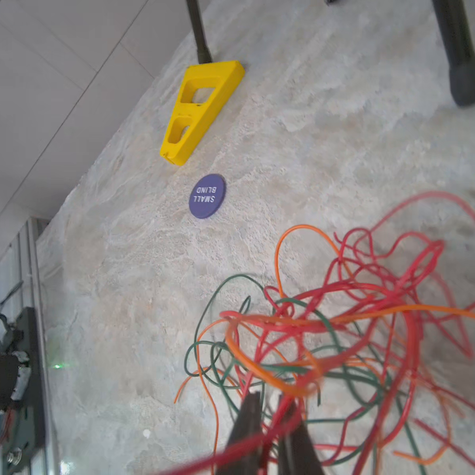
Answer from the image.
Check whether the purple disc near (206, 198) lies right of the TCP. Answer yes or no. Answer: No
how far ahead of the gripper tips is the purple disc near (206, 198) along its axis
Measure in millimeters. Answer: 220mm
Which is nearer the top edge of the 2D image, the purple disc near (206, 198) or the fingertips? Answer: The purple disc near (206, 198)
